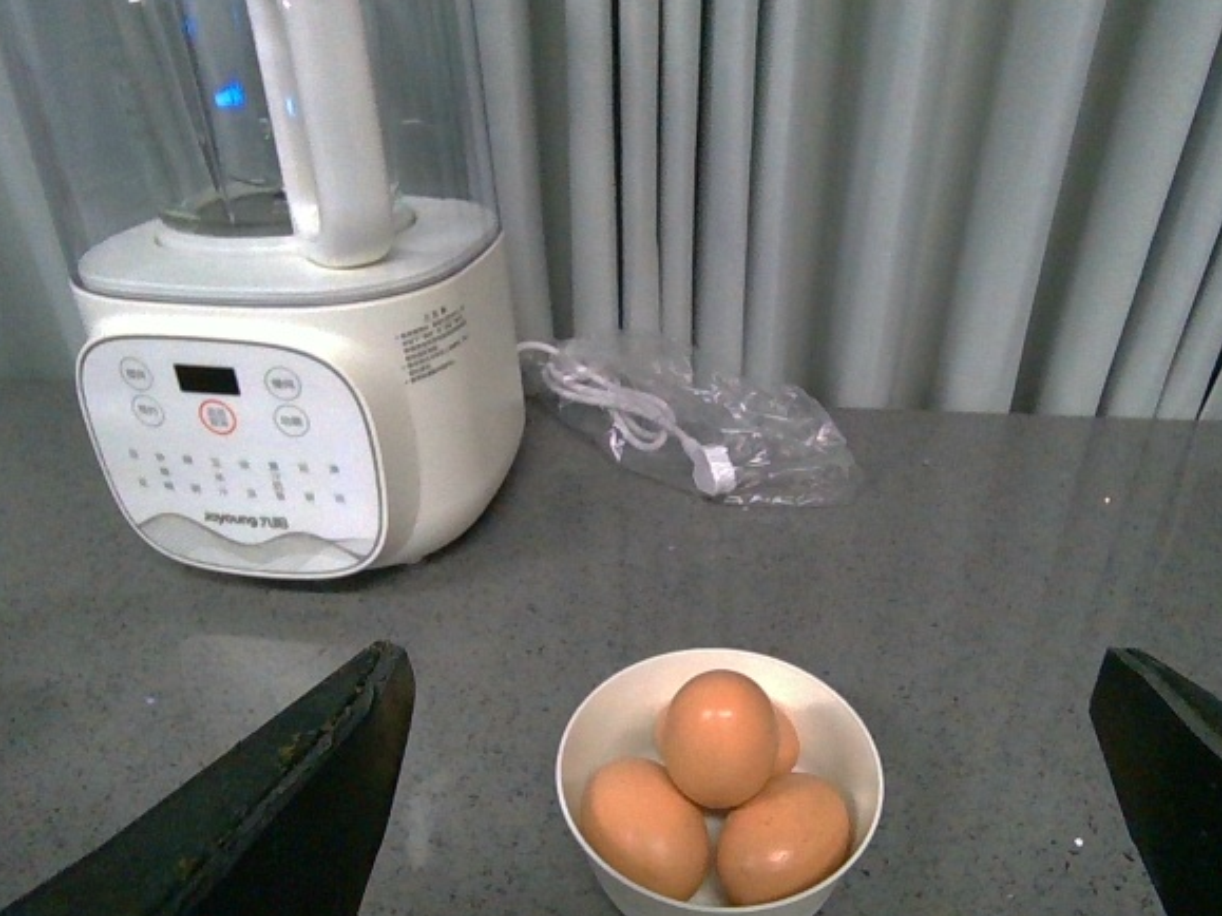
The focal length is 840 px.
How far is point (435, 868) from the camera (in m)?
0.321
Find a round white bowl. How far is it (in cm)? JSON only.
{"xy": [611, 724], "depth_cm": 33.9}
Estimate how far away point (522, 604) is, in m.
0.455
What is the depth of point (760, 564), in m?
0.491
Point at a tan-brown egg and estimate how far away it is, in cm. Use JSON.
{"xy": [718, 733], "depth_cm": 28.1}
